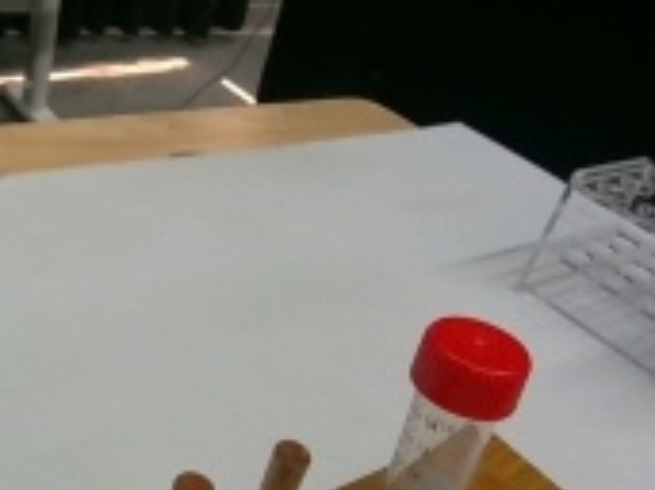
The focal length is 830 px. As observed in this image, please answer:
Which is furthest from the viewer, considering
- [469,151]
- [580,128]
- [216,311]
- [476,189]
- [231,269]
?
[580,128]

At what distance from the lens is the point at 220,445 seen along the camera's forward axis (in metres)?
0.308

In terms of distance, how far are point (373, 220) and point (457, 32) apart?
98.6cm

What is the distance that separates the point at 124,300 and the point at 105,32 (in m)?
2.283

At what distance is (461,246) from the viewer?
51.3 cm

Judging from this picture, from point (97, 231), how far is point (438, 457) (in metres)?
0.278

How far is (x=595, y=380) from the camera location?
0.429 meters

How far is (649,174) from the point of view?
0.496 metres

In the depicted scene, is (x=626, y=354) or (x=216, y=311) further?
(x=626, y=354)

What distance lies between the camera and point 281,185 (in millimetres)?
515

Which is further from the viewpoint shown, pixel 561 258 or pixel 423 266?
pixel 561 258

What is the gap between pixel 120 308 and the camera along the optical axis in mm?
360

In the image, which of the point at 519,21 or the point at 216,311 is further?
the point at 519,21

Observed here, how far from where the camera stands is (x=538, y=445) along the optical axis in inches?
14.51

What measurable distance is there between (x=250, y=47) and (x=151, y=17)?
36.5cm

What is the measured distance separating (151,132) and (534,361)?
0.980 feet

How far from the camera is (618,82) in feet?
3.909

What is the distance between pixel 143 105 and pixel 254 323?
1845 millimetres

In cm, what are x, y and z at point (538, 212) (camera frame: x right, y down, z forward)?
(13.7, -2.1, 59.2)

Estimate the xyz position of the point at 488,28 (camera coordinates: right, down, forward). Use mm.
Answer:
(240, -335, 1363)

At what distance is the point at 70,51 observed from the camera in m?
2.306

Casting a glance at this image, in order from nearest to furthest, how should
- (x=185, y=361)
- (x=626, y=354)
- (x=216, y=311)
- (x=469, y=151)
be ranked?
1. (x=185, y=361)
2. (x=216, y=311)
3. (x=626, y=354)
4. (x=469, y=151)

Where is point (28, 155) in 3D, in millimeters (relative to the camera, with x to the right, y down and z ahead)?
(-184, -56, 493)
